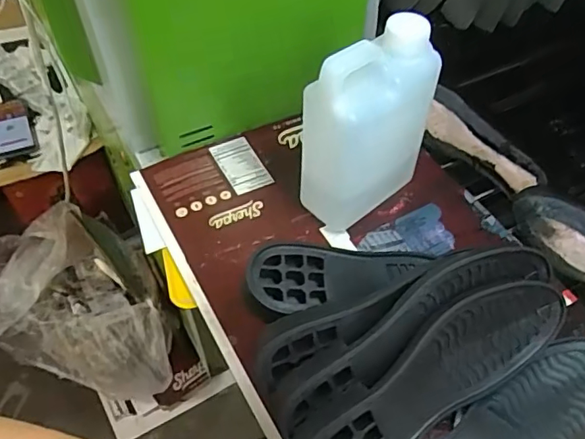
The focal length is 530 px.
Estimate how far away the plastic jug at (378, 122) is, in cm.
52.1
